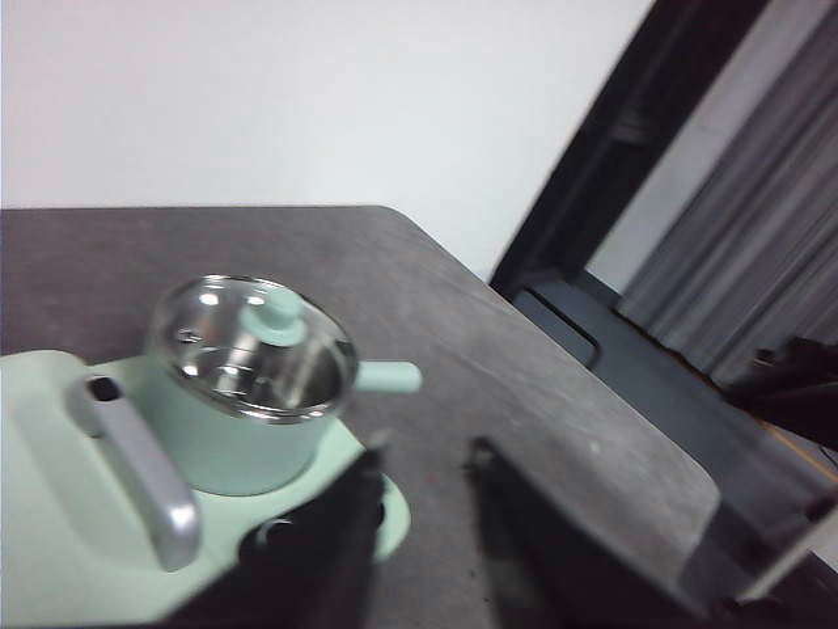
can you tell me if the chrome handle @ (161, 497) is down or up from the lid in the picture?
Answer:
down
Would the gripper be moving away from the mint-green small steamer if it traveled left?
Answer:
no
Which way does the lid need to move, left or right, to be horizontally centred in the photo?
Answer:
right
